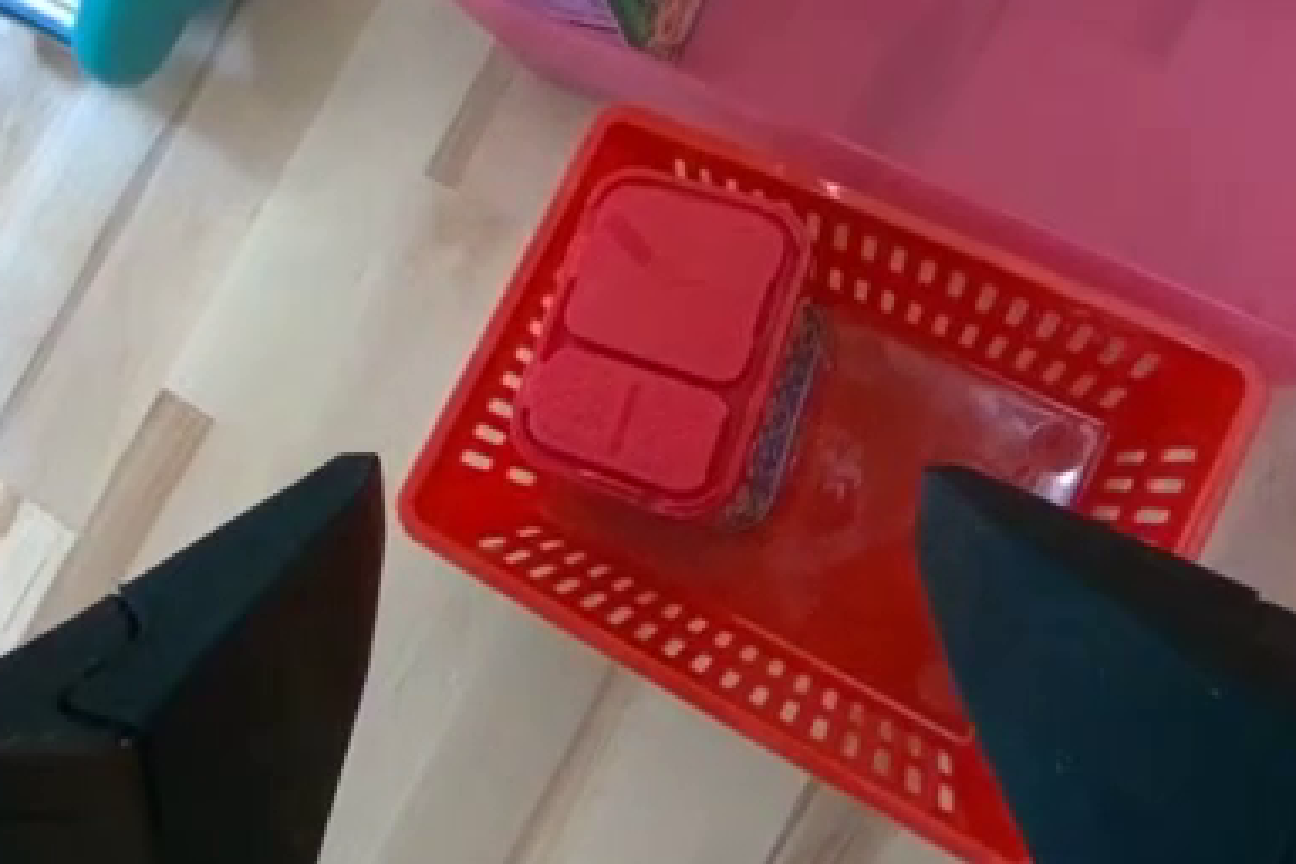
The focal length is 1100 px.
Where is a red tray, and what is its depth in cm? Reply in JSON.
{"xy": [538, 568], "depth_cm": 25.5}
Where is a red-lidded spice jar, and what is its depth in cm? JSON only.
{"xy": [653, 345], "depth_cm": 21.6}
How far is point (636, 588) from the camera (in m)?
0.274
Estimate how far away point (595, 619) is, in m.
0.238
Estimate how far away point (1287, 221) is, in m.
0.268
